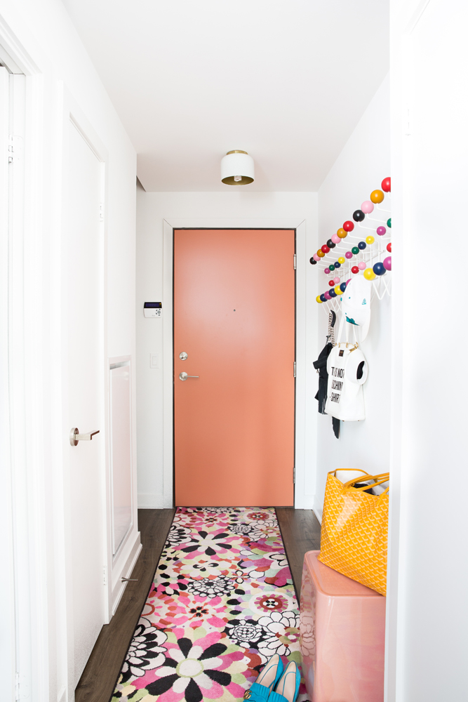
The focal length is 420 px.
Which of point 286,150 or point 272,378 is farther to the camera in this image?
point 272,378

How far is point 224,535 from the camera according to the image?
2.67 metres

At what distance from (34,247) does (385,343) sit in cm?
131

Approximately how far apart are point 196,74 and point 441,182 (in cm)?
134

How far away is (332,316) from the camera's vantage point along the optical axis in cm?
239

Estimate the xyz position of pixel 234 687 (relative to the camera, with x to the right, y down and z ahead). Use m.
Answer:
(0.00, 1.20, 1.50)

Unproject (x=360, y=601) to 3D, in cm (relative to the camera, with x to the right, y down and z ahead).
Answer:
(39, 77, 130)

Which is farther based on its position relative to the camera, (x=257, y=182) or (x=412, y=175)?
(x=257, y=182)

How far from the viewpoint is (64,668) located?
53.8 inches

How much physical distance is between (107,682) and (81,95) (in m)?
2.15

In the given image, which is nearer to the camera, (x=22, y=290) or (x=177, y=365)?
(x=22, y=290)

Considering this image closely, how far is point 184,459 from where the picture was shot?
10.3ft

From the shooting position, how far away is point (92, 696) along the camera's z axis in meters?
1.45

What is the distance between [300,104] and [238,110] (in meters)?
0.29

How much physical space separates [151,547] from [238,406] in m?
1.10

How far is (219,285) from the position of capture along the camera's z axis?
310 cm

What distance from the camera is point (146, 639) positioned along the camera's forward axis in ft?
5.73

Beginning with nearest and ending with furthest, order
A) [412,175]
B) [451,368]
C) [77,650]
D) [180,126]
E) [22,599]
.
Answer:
[451,368], [412,175], [22,599], [77,650], [180,126]

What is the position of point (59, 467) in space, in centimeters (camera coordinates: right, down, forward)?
(-56, 37, 135)

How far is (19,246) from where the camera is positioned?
3.93ft

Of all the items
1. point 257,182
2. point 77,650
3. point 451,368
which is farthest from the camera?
point 257,182

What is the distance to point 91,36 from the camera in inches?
60.3

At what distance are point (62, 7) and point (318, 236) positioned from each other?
6.91 feet
